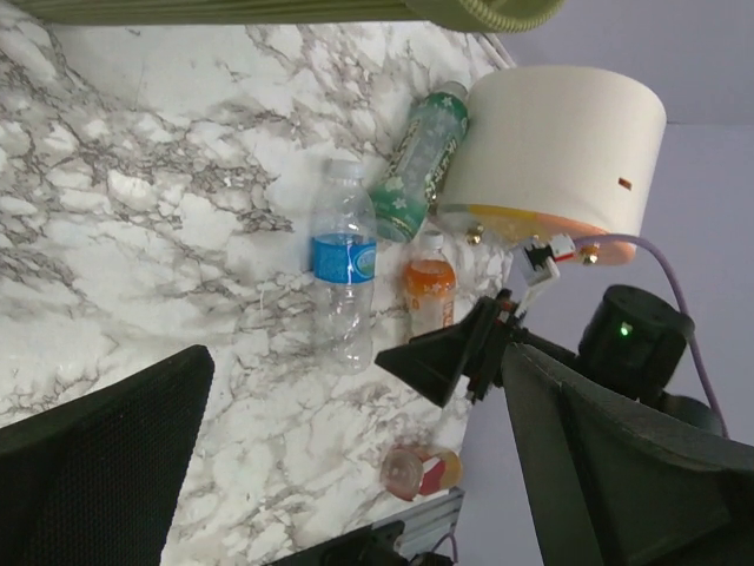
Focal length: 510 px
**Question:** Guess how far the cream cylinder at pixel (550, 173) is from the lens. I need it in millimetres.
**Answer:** 537mm

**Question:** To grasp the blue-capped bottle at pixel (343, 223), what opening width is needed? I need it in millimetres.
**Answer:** 62mm

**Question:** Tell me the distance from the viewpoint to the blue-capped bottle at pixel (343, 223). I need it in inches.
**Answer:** 21in

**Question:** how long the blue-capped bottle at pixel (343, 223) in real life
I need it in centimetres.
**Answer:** 25cm

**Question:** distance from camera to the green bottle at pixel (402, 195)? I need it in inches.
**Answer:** 22in

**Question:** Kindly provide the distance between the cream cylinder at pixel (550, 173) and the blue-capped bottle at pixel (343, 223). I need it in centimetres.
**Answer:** 22cm

